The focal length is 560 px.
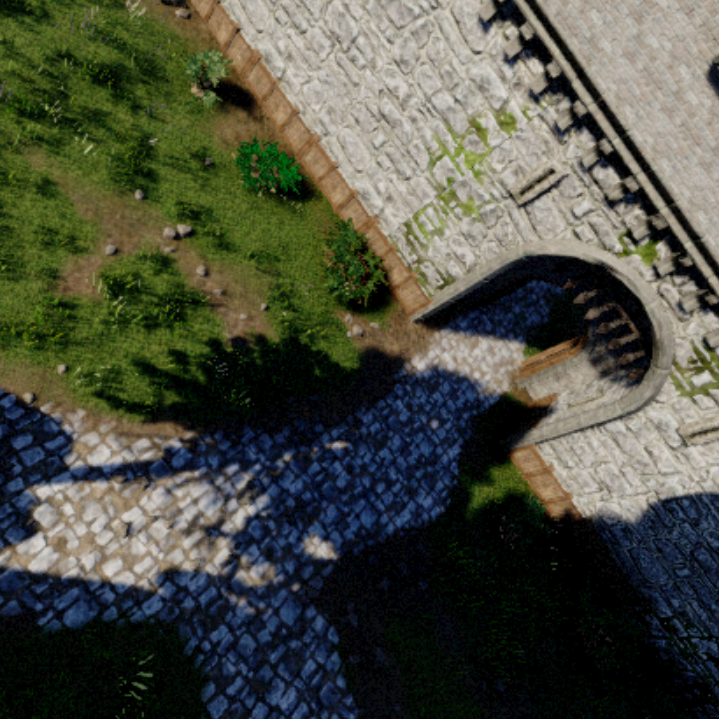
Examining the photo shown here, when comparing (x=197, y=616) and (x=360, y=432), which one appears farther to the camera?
(x=360, y=432)

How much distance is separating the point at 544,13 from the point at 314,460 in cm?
1116

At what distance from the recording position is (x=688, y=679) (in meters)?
18.2

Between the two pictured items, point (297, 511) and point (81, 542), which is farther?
point (297, 511)

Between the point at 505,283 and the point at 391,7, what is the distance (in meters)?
8.70

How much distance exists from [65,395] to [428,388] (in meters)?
9.42

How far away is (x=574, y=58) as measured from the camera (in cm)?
1059

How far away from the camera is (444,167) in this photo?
46.8 ft

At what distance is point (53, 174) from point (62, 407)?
5.27m

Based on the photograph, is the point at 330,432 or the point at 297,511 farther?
the point at 330,432

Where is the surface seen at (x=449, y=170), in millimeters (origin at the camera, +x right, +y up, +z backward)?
(2422, 5030, -14222)

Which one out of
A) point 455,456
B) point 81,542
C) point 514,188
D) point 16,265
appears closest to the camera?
point 81,542

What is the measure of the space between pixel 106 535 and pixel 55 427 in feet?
7.23

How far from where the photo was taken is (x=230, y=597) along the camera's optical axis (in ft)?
39.3

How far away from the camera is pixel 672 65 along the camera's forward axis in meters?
9.63

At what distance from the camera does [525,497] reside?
54.1 ft

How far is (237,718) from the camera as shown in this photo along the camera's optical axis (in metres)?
11.2

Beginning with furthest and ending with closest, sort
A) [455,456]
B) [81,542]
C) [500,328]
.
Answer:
[500,328], [455,456], [81,542]

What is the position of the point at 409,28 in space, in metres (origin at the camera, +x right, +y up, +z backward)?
(1.24, 8.19, -12.90)

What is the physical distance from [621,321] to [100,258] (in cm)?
1260

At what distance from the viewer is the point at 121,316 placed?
40.9 ft

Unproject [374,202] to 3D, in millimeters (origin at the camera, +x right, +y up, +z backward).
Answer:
(482, 4720, -16256)

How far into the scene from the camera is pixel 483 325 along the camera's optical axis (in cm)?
1937
